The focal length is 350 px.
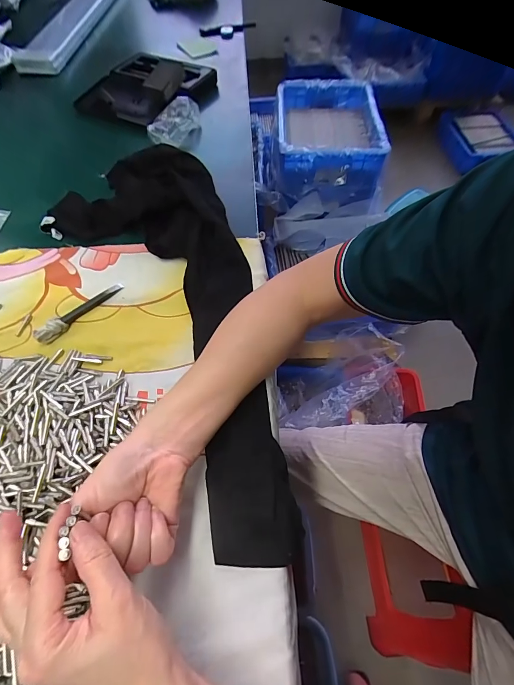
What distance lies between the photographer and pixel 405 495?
489 mm

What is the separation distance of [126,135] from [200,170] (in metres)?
0.241

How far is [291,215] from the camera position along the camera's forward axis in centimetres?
104.2

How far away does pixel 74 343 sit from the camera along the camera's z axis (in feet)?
1.236

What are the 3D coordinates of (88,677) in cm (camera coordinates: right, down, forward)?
(-8.4, 16.8, 17.3)

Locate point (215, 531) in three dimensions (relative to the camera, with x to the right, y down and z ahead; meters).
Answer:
(-0.033, 0.150, 0.274)

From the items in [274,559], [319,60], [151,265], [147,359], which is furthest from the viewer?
[319,60]

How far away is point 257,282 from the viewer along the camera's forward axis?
0.419m

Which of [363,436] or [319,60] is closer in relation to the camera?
[363,436]

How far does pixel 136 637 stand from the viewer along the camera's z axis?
18.3cm

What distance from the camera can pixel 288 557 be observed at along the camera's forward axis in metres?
0.271

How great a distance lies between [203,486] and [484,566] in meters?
0.324

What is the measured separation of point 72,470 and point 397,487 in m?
0.422

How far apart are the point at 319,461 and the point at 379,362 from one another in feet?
1.399

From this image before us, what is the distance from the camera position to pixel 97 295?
16.02 inches

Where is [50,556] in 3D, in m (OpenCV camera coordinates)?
(-0.118, 0.122, 0.197)

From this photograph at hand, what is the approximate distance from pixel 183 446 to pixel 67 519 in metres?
0.085

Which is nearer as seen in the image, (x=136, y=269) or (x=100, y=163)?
(x=136, y=269)

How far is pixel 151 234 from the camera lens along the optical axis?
447 millimetres

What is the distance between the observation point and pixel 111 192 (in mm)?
513

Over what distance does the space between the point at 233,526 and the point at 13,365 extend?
11.13 inches

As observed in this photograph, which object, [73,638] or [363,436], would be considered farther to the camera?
[363,436]

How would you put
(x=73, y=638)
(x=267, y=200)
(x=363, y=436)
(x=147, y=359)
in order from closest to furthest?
(x=73, y=638) → (x=147, y=359) → (x=363, y=436) → (x=267, y=200)
